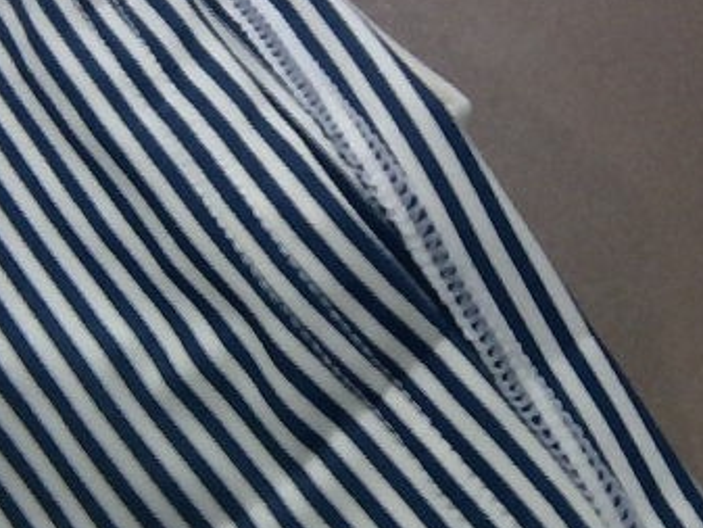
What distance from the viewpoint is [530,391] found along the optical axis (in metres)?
0.167

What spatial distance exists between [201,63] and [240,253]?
0.043 meters

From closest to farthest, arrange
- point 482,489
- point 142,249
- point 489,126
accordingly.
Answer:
point 482,489, point 142,249, point 489,126

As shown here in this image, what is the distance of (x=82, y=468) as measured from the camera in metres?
0.165

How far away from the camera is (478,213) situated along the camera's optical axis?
171 mm

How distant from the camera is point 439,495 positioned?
0.160 m

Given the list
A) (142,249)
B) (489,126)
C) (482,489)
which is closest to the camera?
(482,489)

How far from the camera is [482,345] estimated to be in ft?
0.552

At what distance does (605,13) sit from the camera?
0.211 m

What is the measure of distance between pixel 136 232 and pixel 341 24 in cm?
5.5

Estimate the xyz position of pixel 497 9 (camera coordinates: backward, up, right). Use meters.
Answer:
(-0.213, 0.055, 0.032)

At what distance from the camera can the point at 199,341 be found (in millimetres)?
171

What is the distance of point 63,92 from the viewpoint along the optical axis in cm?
19.2

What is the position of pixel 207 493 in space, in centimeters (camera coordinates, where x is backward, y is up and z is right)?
(-16.4, -3.9, -2.5)

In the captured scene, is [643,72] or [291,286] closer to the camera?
[291,286]

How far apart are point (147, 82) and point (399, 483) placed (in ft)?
0.300

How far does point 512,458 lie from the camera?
0.161 metres

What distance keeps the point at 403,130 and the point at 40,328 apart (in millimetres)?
74

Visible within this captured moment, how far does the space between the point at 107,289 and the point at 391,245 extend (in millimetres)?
53

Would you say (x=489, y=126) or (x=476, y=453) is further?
(x=489, y=126)

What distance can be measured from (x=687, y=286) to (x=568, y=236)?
2.5 cm

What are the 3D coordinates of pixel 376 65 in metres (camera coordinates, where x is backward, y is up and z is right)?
(-0.182, 0.036, 0.005)
